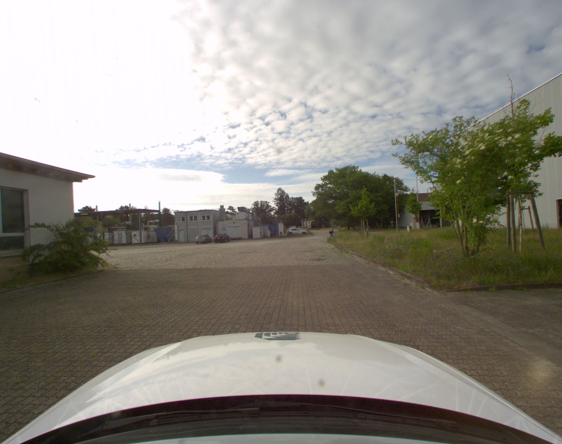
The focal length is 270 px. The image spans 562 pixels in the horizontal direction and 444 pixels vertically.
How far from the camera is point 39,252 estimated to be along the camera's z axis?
32.8ft

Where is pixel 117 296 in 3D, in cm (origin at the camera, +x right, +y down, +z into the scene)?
(-405, 182, 664)

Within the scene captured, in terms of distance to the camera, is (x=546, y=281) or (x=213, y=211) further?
(x=213, y=211)

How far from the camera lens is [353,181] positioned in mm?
65848

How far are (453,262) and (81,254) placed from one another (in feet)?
41.5

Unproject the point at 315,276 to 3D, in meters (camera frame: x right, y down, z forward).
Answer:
(1.08, 1.67, 8.54)

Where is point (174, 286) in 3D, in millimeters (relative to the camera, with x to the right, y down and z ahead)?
(-2989, 1800, 7589)

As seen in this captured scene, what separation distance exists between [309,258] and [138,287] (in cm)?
797

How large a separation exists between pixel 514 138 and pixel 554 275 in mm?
3003

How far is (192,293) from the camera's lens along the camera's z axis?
6676mm

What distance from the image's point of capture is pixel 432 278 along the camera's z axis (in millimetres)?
6527

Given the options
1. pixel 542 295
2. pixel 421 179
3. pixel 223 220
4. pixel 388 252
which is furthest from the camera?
pixel 223 220

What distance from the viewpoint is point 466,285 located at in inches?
238

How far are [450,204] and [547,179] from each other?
97.0 ft

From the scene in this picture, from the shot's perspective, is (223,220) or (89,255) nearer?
(89,255)

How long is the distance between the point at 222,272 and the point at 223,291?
327 centimetres

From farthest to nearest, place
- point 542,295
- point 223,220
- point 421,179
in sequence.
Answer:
point 223,220 → point 421,179 → point 542,295

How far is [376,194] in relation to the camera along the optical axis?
201ft

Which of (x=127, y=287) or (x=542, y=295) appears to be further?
(x=127, y=287)

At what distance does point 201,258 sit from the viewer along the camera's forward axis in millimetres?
16051

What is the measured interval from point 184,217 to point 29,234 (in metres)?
42.9

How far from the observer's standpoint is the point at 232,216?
59.0 meters

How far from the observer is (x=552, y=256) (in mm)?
6860
